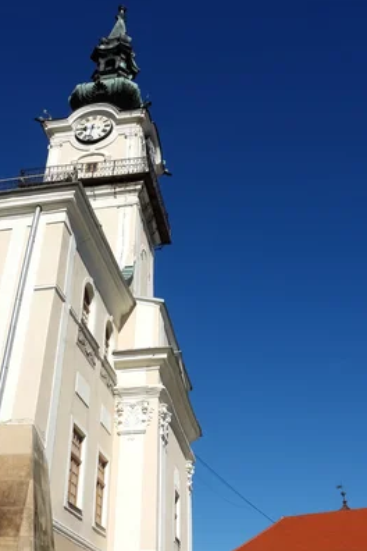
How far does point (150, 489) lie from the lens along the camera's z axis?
16.0 meters

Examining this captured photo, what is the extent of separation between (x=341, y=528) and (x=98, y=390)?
108 ft

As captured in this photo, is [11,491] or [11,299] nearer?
[11,491]

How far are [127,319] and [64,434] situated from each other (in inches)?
260

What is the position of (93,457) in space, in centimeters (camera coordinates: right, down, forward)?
(-235, 475, 1505)

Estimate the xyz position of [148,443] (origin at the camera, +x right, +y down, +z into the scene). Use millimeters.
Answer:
(-1036, 4886, 16766)

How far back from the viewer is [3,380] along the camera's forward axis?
12.1 meters

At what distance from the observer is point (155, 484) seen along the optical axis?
52.5 feet

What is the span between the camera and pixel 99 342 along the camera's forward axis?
54.2 ft

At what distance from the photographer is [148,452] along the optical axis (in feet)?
54.5

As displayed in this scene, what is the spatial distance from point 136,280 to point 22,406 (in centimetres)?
1122

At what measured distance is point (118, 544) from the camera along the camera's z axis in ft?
50.0

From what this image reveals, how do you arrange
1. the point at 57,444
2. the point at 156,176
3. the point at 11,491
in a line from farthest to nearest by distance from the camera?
the point at 156,176, the point at 57,444, the point at 11,491

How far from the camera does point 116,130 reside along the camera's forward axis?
2772 centimetres

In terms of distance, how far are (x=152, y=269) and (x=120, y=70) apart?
14.9 metres

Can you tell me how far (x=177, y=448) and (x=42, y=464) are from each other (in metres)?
9.85

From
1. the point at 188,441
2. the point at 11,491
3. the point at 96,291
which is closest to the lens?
the point at 11,491

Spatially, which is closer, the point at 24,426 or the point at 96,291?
the point at 24,426

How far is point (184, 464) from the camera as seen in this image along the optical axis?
21774 millimetres

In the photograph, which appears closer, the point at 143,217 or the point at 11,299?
the point at 11,299

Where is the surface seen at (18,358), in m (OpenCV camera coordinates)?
(-3.53, 1.78, 12.42)

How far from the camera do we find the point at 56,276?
1352cm

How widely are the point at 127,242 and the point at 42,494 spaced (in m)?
13.3
